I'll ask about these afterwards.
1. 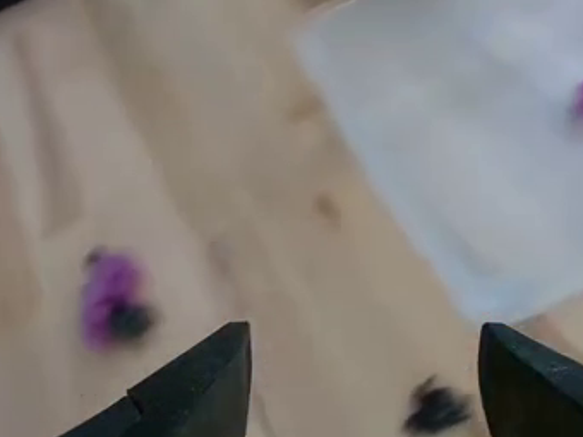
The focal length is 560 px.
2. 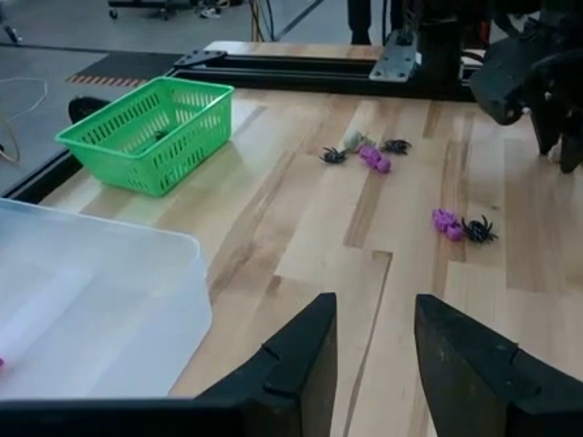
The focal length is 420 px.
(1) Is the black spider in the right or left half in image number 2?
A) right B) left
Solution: A) right
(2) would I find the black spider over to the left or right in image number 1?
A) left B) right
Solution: B) right
